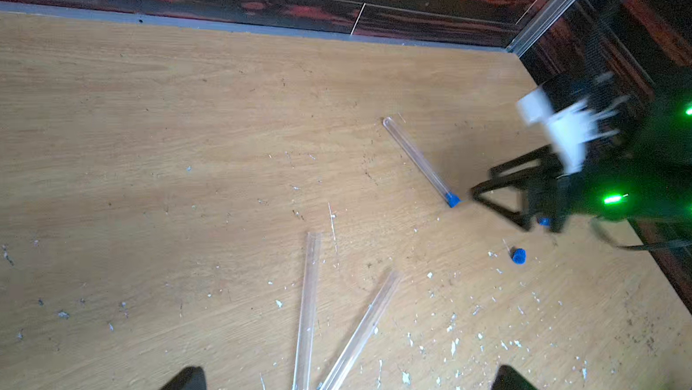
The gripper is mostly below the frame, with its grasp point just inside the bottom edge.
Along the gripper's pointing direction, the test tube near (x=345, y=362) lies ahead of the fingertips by 0.136 meters.
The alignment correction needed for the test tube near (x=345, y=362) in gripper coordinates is 0.003 meters to the right and 0.164 meters down.
